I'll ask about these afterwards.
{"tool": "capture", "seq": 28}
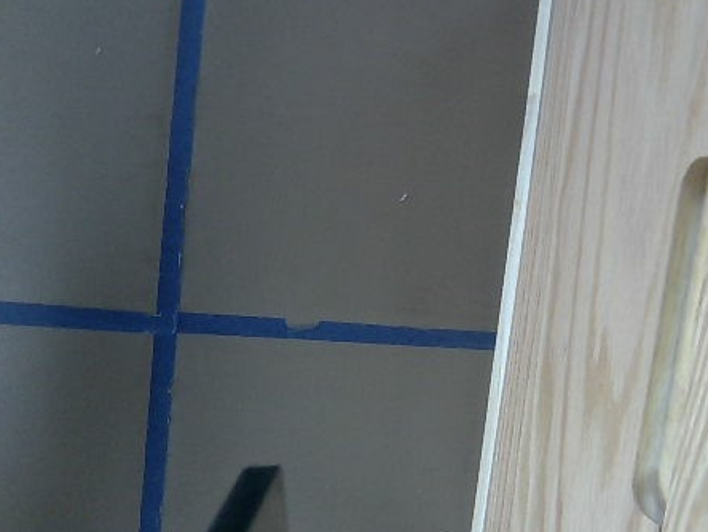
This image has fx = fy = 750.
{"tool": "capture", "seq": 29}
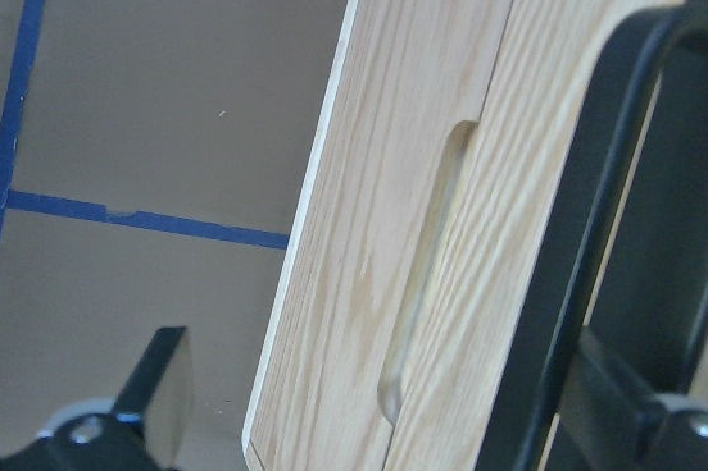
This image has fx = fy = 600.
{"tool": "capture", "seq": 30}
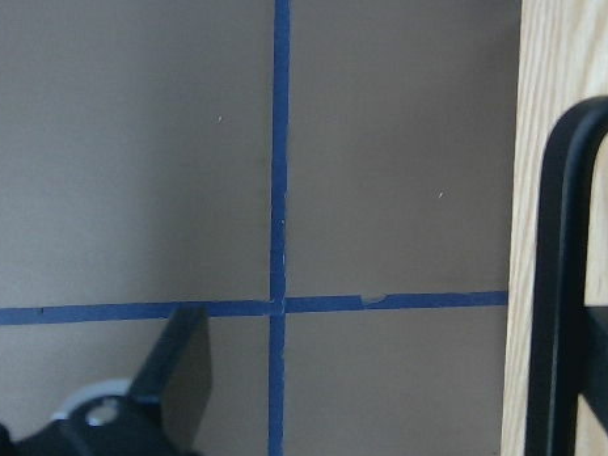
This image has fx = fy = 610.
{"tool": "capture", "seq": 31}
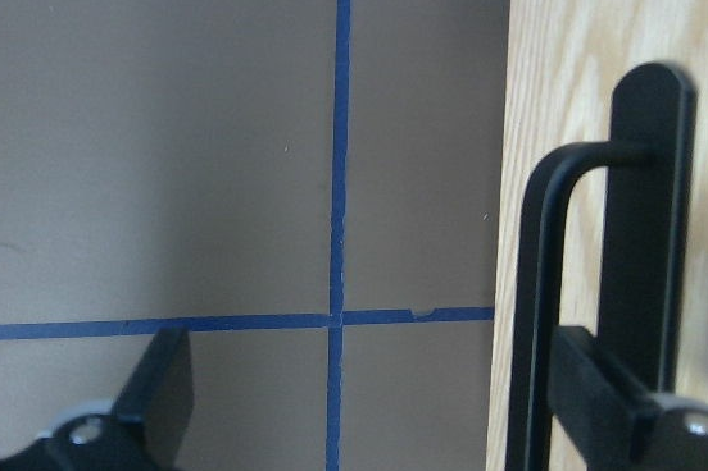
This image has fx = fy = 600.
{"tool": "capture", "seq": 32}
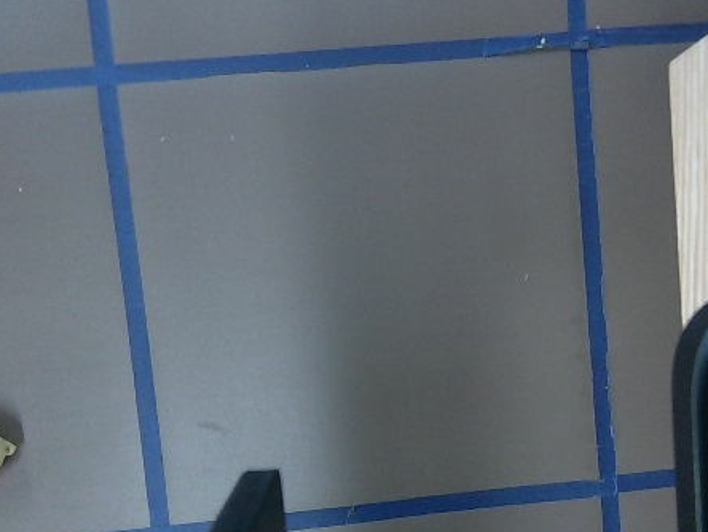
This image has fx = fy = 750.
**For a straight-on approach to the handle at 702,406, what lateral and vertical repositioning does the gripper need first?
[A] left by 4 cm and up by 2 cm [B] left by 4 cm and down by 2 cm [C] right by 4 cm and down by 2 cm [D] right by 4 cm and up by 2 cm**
D

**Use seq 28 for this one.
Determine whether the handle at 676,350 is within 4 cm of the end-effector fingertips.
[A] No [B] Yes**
A

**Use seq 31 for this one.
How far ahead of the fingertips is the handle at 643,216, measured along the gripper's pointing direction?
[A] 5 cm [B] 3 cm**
A

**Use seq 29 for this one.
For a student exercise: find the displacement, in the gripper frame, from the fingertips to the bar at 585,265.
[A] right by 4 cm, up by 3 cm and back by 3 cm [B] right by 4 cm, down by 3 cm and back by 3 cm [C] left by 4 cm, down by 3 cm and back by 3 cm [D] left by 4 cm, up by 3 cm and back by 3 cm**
A

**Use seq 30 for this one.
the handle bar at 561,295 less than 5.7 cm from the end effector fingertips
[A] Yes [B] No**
A

